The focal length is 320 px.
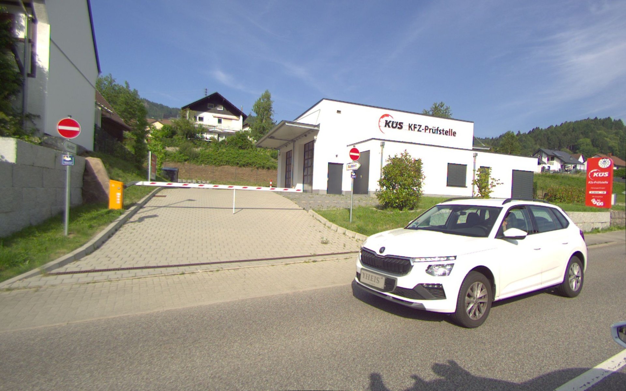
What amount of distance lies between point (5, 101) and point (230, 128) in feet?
174

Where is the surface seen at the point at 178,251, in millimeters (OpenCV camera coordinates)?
(-2989, 1128, 6987)

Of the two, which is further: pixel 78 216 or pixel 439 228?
pixel 78 216

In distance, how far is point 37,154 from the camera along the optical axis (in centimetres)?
807

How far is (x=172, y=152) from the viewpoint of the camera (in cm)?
4830

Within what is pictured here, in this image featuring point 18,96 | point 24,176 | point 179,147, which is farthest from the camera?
point 179,147

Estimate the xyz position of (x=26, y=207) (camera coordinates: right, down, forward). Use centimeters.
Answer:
(-680, 20, 756)

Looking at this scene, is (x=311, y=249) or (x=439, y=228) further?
(x=311, y=249)

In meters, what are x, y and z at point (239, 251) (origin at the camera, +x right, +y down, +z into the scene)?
(-1.77, 1.20, 7.47)

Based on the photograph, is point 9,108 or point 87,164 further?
point 87,164

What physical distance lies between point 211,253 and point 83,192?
274 inches

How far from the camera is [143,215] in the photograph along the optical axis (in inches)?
388

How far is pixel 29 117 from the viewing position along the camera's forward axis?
34.0 ft

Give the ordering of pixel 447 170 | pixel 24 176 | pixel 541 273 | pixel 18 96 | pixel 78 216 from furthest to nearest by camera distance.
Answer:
1. pixel 447 170
2. pixel 18 96
3. pixel 78 216
4. pixel 24 176
5. pixel 541 273

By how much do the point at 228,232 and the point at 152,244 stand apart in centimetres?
207

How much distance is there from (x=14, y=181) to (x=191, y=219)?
4.09m

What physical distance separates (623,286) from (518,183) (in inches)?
801

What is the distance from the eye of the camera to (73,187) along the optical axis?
10.5m

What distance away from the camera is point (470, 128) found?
86.3 ft

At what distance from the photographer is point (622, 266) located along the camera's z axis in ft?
24.7

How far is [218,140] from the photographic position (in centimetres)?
5322

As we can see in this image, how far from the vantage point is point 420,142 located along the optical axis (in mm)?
20460

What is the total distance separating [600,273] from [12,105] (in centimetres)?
1653
